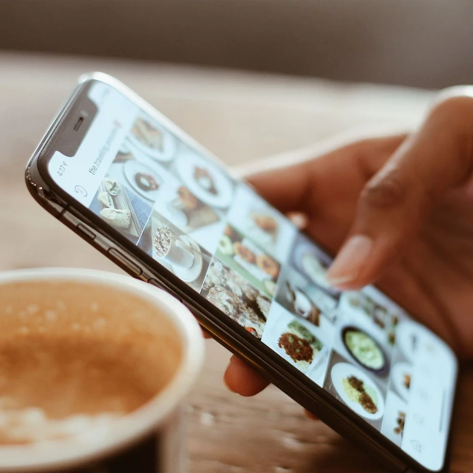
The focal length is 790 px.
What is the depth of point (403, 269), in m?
0.269
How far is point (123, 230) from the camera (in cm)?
18.9
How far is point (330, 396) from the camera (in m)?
0.193
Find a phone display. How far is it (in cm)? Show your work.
Location: (260, 272)
Edges: (87, 133), (448, 425)
Span in pixels = √((448 - 87)² + (425 - 133)²) = 464 px
True span ≈ 12.4 cm
Distance from the camera = focal length · true span / span in pixels = 790 · 12.4 / 464 = 21.1 cm
